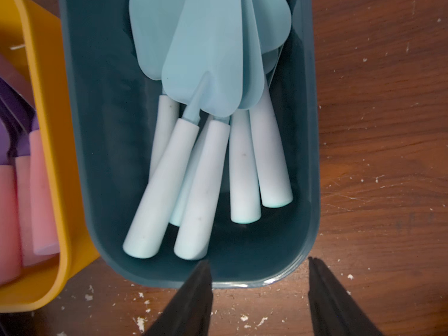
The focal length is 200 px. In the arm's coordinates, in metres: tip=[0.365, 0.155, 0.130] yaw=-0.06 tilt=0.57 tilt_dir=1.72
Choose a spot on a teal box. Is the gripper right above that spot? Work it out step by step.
Teal box: at (98, 133)
Going straight down, the gripper lands at: (265, 225)
Offset right in the picture ≈ -0.125 m
Offset up in the picture ≈ 0.072 m
Picture right, in the arm's axes = (cos(yaw), sin(yaw)) = (cos(-0.06), sin(-0.06)) = (0.998, -0.060)
Picture up, in the arm's axes = (-sin(yaw), cos(yaw)) = (0.060, 0.998)
Move = offset right · picture right + offset up · picture up = -0.125 · (0.998, -0.060) + 0.072 · (0.060, 0.998) = (-0.120, 0.079) m
Goal = tip + move = (0.365, 0.155) + (-0.120, 0.079) = (0.245, 0.234) m
Distance to move = √((-0.120)² + 0.079²) = 0.144 m
Lined up (within 0.02 m)? 0.144 ≥ 0.02, so no
